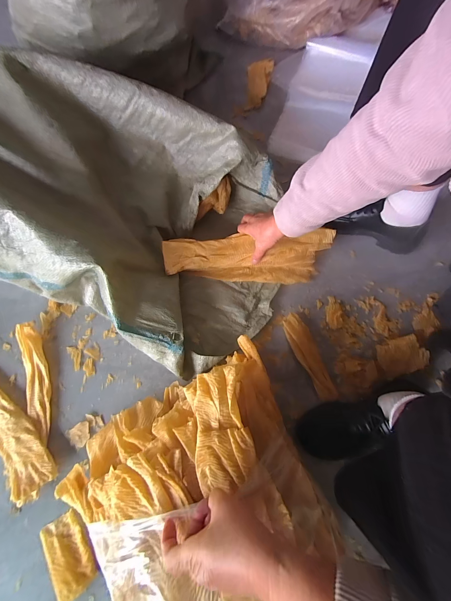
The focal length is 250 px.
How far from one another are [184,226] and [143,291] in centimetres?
18.1

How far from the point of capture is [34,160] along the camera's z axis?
0.43 metres

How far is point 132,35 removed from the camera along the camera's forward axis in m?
0.55

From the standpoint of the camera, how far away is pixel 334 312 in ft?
1.79

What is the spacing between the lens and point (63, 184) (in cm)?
45.3

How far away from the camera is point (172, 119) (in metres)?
0.51

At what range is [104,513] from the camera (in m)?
0.34

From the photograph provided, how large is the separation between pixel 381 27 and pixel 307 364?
0.97 m

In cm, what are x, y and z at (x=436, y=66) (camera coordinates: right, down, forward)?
(16.0, -17.7, 19.0)

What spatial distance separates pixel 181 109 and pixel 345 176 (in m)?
0.38

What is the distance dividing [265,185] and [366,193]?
0.29m

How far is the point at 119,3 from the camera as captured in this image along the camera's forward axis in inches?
19.83

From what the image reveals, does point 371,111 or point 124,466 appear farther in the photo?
point 124,466

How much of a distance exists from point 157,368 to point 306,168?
18.17 inches

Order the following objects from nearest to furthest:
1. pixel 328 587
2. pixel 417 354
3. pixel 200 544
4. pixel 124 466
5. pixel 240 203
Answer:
pixel 328 587 < pixel 200 544 < pixel 124 466 < pixel 417 354 < pixel 240 203

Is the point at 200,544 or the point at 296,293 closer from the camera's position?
the point at 200,544

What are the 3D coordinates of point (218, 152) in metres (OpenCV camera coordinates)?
(-0.014, -0.310, 0.526)

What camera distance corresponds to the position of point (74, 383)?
1.738ft

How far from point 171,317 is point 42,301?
34.1 cm

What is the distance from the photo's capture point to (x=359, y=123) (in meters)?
0.27

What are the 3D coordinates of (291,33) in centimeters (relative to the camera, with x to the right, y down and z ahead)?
(18.1, -73.1, 68.9)

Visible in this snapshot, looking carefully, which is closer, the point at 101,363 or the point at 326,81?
the point at 101,363

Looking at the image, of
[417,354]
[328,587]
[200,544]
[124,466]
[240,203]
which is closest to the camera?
[328,587]
